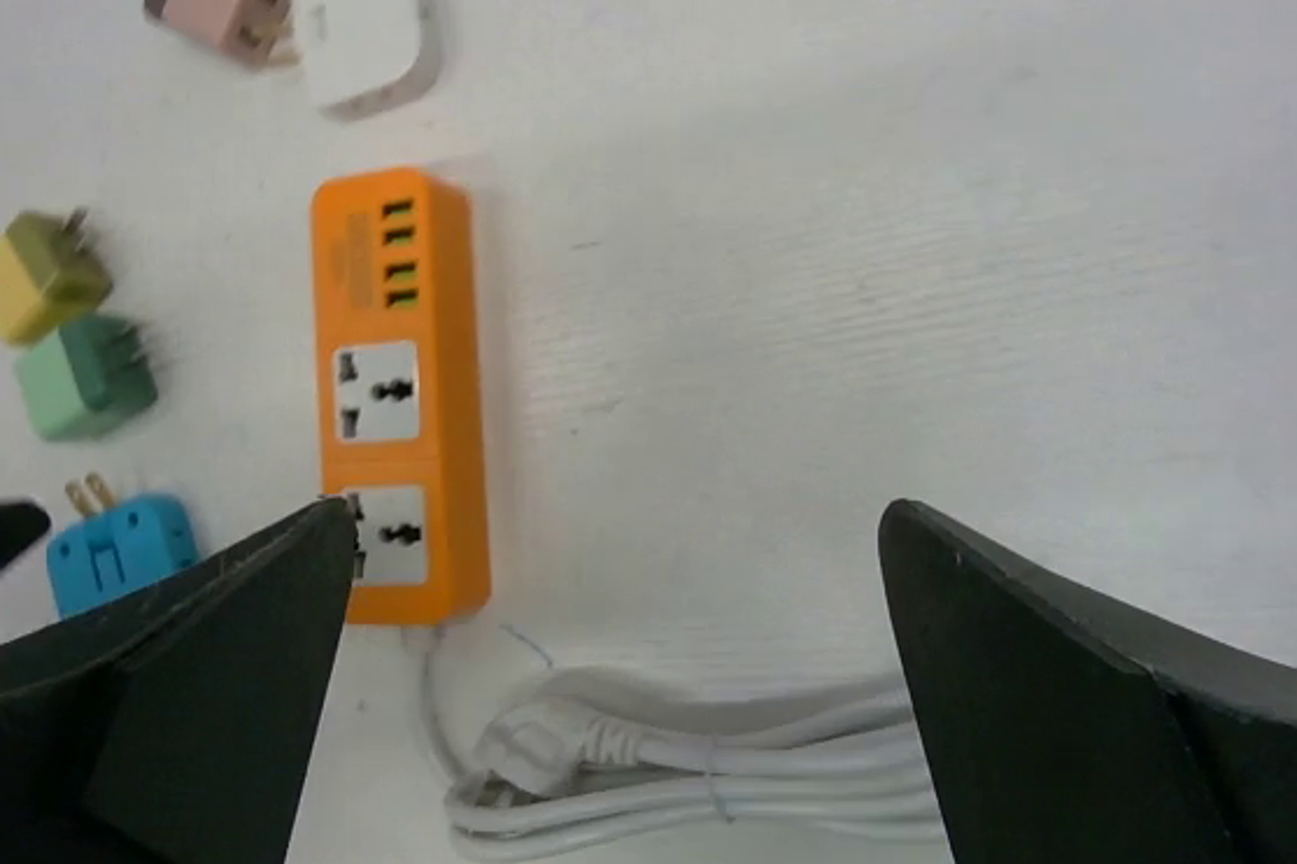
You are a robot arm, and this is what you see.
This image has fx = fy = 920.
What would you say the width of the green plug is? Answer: ~5.1 centimeters
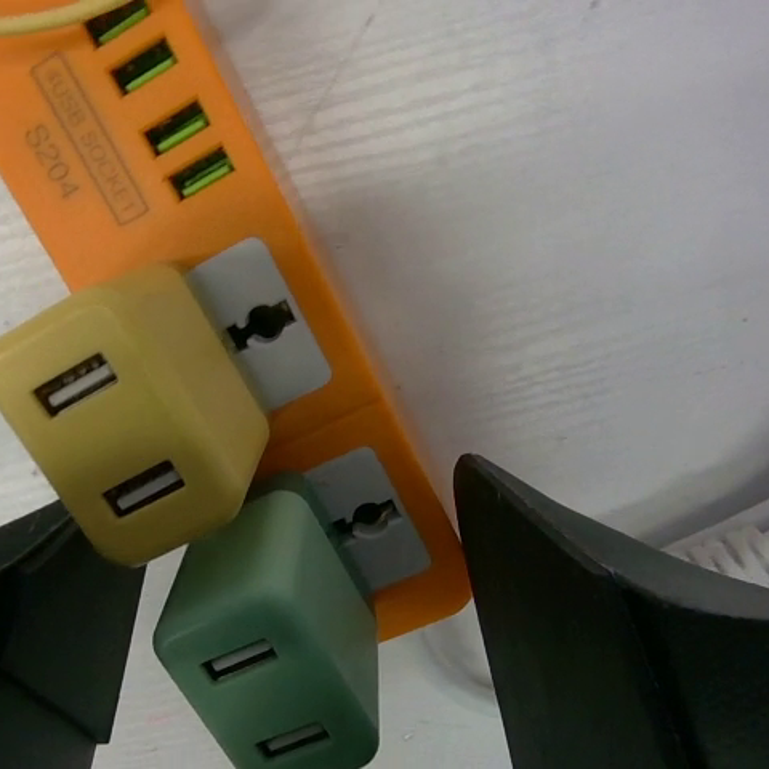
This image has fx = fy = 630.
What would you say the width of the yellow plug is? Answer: ~3.8 centimeters
